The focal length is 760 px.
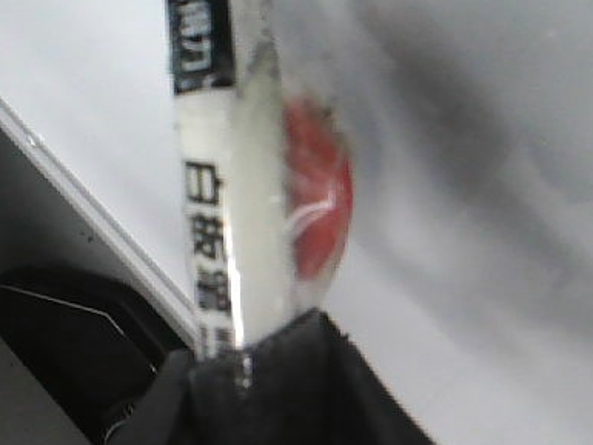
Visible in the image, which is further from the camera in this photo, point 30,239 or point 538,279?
point 30,239

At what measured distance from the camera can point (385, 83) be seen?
0.150m

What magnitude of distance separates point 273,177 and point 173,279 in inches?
5.94

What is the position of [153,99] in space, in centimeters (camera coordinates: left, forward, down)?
(3.6, 19.0, -3.1)

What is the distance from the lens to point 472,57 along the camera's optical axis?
0.133 meters

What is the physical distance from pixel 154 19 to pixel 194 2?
69 millimetres

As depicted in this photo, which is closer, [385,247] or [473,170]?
[473,170]

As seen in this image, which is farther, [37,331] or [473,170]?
[37,331]

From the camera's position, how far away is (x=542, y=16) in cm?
12.0

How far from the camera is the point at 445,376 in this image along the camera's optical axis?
191 millimetres

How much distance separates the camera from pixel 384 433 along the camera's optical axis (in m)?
0.085

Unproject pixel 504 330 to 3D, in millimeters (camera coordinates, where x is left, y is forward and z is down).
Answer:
(-45, 171, 24)

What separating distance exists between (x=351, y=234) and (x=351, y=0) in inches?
2.35

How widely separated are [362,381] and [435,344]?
95 mm

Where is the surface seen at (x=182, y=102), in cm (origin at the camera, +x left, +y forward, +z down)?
(1.6, 10.4, -1.7)

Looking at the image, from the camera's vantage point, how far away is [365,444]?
0.087 meters

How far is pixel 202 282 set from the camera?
105 mm

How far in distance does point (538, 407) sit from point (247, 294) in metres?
0.101

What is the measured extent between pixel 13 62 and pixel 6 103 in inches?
1.27

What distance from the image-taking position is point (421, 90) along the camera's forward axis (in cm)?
14.5

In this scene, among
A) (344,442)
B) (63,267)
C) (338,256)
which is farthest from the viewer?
(63,267)

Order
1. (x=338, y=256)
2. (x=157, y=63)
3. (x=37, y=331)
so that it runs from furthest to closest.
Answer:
(x=37, y=331) > (x=157, y=63) > (x=338, y=256)

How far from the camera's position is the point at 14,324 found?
0.873 meters
